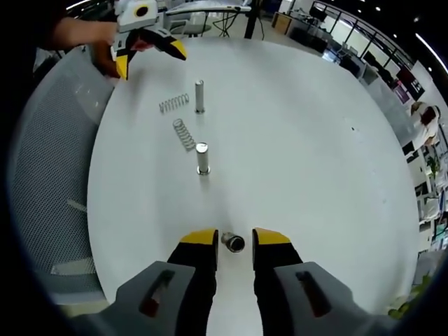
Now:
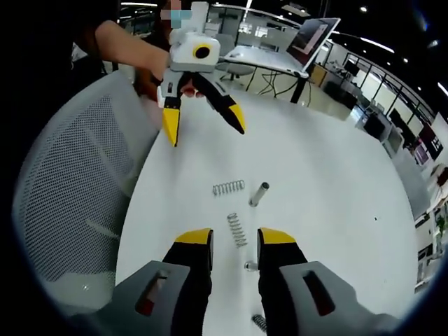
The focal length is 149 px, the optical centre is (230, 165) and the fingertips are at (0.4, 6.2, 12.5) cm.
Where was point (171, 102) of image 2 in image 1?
[121, 53]
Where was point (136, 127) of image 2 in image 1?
[93, 87]
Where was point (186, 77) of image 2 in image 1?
[133, 34]
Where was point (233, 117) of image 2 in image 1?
[175, 49]
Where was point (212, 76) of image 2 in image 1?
[155, 27]
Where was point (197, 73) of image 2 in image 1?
[141, 29]
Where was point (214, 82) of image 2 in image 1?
[157, 30]
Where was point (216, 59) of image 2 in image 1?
[155, 13]
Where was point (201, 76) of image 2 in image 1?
[146, 29]
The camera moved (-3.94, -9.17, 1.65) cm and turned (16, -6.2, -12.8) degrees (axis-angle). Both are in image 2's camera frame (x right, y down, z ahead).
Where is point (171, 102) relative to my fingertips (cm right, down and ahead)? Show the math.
Match in image 1: (121, 53)
Lens distortion: too large to triangulate
Depth ≈ 16.8 cm
Right of the camera ≈ -7.7 cm
Down from the camera ≈ -8.2 cm
From the fingertips = (right, down, depth) - fingertips = (-7.7, -8.2, 16.8) - (0.4, 6.2, 12.5) = (-8.1, -14.4, 4.3) cm
Between the fingers? no
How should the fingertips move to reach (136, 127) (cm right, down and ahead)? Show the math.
Match in image 1: (93, 87)
Lens distortion: too large to triangulate
Depth ≈ 24.3 cm
Right of the camera ≈ -18.7 cm
Down from the camera ≈ -7.7 cm
From the fingertips = (right, down, depth) - fingertips = (-18.7, -7.7, 24.3) - (0.4, 6.2, 12.5) = (-19.1, -13.9, 11.8) cm
Between the fingers? no
